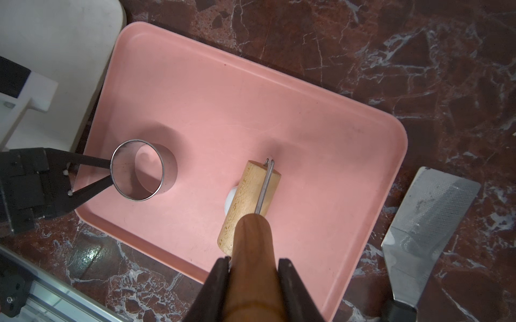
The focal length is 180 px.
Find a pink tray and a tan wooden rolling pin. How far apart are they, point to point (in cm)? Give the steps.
Pink tray: pixel (187, 97), depth ~ 24.1 cm
Tan wooden rolling pin: pixel (242, 207), depth ~ 18.4 cm
Offset across the image ~ 14.5 cm
Depth offset = 24.1 - 18.4 = 5.7 cm
Total distance = sqrt(offset across the image**2 + depth offset**2) = sqrt(14.5**2 + 5.7**2) = 15.6 cm
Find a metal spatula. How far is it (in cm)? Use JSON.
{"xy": [439, 196], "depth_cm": 20.2}
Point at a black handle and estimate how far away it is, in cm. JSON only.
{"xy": [396, 312], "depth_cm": 20.5}
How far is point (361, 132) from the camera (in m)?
0.218
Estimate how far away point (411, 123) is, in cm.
21.4
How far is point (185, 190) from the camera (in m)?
0.248
